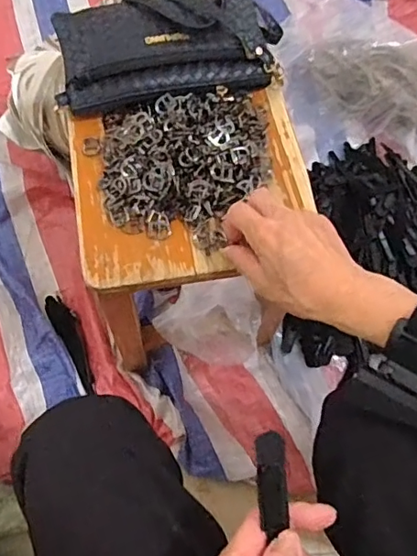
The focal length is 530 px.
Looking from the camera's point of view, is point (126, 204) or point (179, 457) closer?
point (126, 204)

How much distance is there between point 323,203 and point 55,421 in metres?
0.64

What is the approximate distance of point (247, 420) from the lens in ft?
2.66

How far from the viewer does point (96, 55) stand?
0.50m

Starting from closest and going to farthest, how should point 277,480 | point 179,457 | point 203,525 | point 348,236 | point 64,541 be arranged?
point 277,480 < point 64,541 < point 203,525 < point 179,457 < point 348,236

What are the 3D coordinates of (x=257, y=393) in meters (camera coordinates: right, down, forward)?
(0.072, 0.171, 0.809)

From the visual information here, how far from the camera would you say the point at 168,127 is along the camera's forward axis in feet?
1.67

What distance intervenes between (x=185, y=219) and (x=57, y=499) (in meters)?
0.25

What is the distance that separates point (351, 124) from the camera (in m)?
0.99

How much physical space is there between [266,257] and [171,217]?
4.62 inches

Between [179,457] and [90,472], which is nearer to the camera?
[90,472]

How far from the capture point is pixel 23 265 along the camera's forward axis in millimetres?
870

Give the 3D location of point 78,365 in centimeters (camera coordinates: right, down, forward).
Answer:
(-20.2, 13.5, 81.1)

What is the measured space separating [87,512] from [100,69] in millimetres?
388

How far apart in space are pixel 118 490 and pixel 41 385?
1.549 ft

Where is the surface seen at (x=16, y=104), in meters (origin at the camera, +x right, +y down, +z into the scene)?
(-0.294, -0.265, 0.772)

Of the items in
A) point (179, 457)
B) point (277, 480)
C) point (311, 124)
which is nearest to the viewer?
point (277, 480)

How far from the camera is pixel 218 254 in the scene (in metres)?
0.48

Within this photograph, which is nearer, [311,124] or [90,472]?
[90,472]

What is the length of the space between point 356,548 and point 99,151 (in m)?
0.41

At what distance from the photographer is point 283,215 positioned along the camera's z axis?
0.42 meters

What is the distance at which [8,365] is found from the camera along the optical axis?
2.668ft

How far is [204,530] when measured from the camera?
0.40 meters
